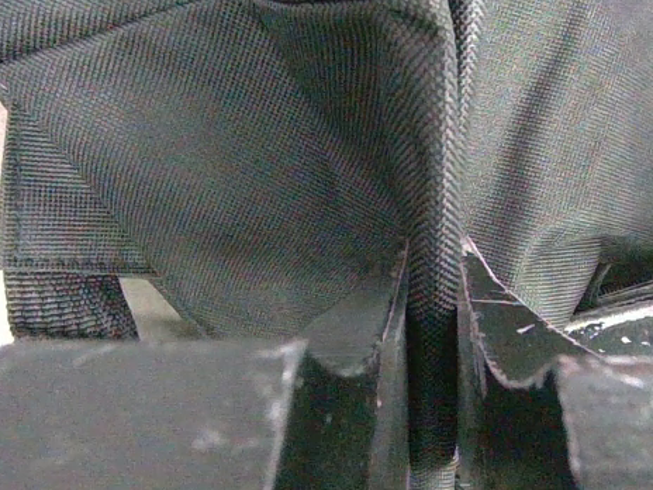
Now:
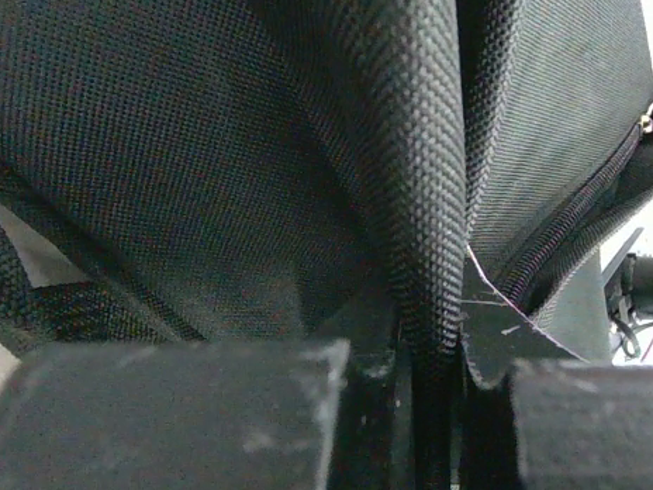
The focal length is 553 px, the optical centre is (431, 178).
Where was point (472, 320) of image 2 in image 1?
on the gripper
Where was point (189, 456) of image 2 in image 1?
on the gripper
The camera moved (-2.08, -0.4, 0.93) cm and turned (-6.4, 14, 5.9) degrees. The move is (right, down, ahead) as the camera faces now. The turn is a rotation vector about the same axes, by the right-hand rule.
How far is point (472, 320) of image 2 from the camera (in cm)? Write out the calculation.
Same point in image 1: it moves with the camera, so can't triangulate
Depth ≈ 8.9 cm
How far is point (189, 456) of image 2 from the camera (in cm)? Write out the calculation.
Same point in image 1: it moves with the camera, so can't triangulate
Depth ≈ 3.1 cm
